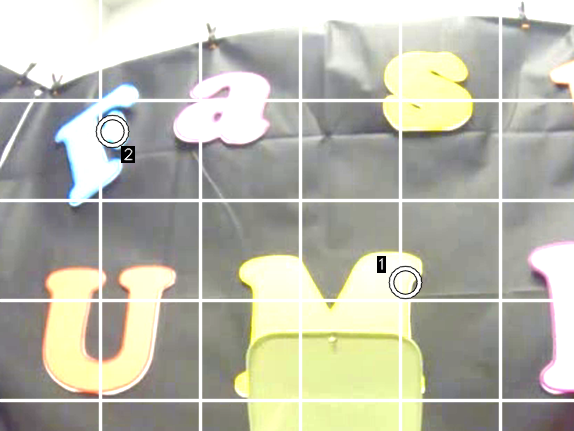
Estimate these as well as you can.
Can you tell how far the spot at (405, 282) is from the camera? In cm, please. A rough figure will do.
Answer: Around 78 cm
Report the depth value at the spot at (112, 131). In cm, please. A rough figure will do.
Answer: Around 108 cm
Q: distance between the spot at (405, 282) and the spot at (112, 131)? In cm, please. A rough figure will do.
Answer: Around 84 cm
